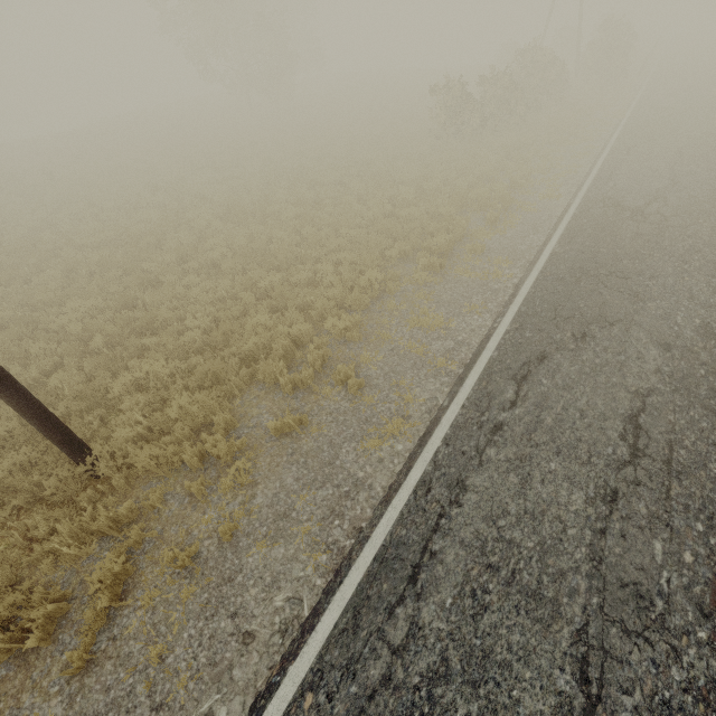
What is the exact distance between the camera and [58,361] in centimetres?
844

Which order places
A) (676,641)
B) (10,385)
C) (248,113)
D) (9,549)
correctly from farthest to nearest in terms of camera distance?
(248,113) → (9,549) → (10,385) → (676,641)

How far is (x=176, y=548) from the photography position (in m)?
4.71

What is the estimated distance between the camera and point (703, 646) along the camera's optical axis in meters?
3.51

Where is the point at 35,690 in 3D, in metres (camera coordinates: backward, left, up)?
(-3.99, 3.60, -3.71)

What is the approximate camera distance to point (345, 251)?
422 inches

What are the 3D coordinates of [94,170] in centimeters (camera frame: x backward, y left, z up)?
(-2117, 1558, 1108)

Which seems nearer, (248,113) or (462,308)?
(462,308)

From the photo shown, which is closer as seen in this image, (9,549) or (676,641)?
(676,641)

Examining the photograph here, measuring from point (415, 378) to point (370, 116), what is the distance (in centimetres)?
2588

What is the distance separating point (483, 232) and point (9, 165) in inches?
1275

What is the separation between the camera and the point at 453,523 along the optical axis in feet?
15.3

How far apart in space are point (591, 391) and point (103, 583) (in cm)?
751

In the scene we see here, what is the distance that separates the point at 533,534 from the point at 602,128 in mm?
22204

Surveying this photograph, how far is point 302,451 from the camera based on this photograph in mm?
5930

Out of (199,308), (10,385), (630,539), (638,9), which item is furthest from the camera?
(638,9)

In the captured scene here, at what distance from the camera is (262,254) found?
38.3ft

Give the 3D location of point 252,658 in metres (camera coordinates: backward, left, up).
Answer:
(-4.00, 1.18, -3.35)

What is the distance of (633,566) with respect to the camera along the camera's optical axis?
159 inches

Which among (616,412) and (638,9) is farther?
(638,9)

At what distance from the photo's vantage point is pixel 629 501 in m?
4.57
